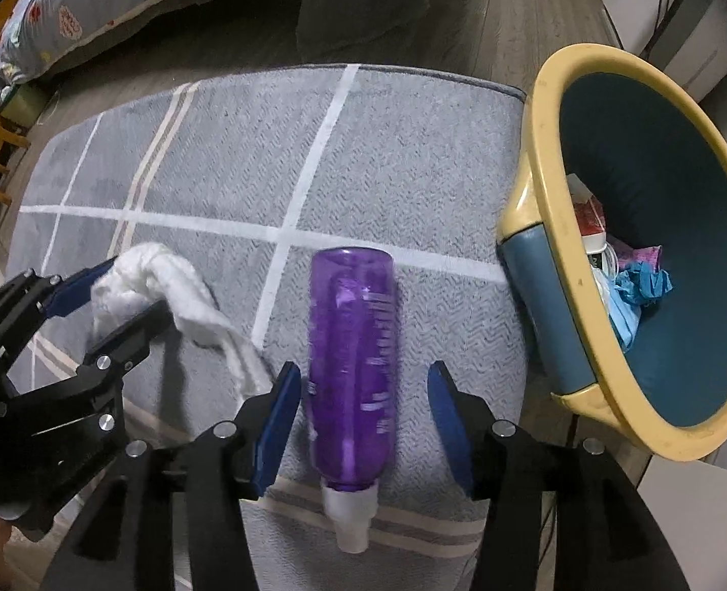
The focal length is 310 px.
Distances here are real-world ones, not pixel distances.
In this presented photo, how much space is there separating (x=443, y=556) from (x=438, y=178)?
0.606ft

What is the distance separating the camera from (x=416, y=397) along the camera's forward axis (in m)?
0.124

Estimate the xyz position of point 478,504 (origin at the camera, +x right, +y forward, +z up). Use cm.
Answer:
(5.3, 11.3, -9.6)

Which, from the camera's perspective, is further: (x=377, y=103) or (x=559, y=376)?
(x=377, y=103)

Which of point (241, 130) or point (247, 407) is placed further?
point (241, 130)

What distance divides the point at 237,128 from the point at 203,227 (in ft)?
0.210

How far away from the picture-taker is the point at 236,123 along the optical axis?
0.156 metres

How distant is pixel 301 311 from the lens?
0.136 metres

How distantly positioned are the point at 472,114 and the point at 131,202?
0.218 meters

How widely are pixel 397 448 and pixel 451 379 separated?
0.045m

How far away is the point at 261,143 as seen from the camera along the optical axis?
0.151m

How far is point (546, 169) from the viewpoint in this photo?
0.097 meters

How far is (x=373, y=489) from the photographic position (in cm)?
10.4

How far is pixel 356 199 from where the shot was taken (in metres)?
0.139

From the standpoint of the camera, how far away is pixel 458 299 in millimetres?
127

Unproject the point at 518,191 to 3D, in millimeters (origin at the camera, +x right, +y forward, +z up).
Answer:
(61, 107, 41)

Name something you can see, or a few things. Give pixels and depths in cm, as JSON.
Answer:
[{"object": "purple plastic bottle", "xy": [353, 359], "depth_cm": 10.4}, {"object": "rug", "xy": [394, 165], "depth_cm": 13.9}, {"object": "towel", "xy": [185, 287], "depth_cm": 12.2}, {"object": "yellow-rimmed blue trash bin", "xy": [545, 130], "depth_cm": 10.0}]

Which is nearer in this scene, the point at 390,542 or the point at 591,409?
the point at 591,409
